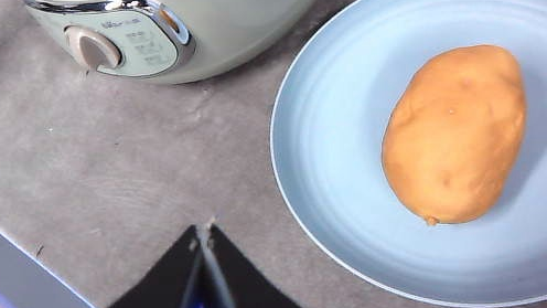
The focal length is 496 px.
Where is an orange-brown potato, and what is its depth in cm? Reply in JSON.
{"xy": [456, 147], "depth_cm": 23.3}
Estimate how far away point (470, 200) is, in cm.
23.7
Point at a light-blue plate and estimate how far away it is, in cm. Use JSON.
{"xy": [338, 143], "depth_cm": 31.5}
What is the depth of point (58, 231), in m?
0.39
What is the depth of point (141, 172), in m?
0.38
